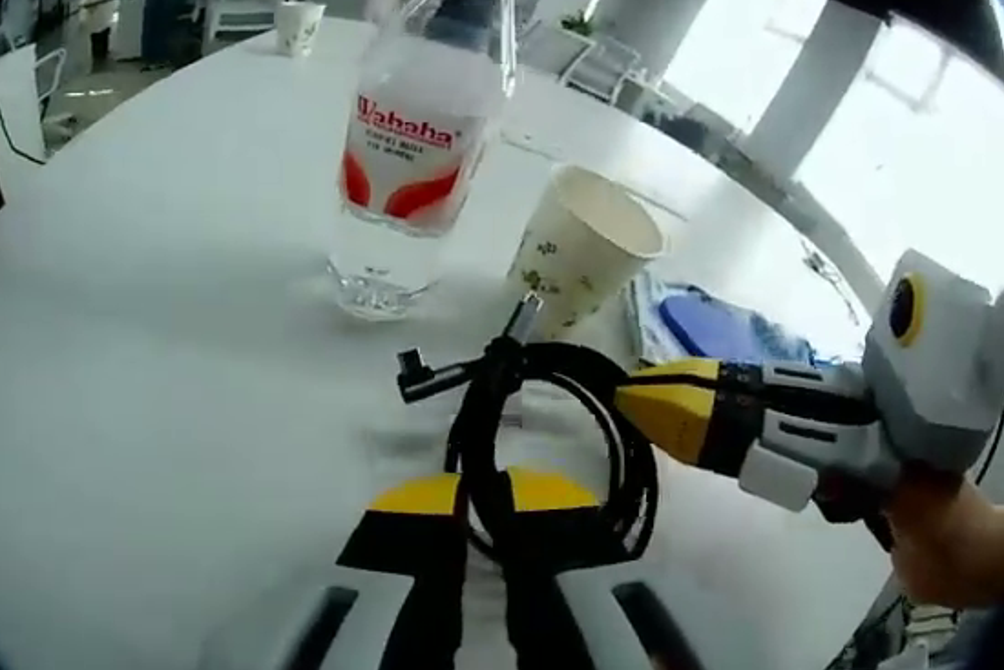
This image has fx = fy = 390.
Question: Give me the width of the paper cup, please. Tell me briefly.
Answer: That'd be about 5.7 centimetres.

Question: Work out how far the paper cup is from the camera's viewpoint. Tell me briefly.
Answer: Somewhere near 16.9 centimetres.

